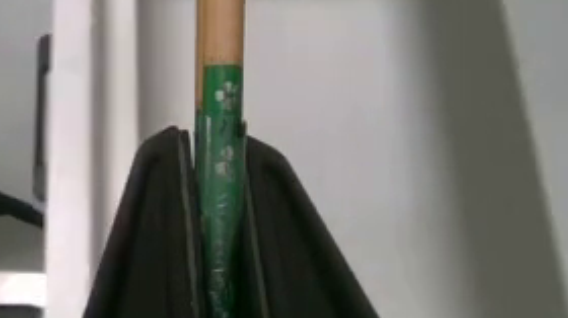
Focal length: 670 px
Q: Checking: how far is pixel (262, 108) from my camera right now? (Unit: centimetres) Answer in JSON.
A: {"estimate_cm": 42.7}
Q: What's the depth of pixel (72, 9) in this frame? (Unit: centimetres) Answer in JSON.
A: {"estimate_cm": 25.9}
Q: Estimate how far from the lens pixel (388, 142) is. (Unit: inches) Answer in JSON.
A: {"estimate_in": 17.2}
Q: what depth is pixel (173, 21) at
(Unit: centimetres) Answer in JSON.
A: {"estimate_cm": 42.0}
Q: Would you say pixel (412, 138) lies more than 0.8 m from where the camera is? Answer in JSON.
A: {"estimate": false}
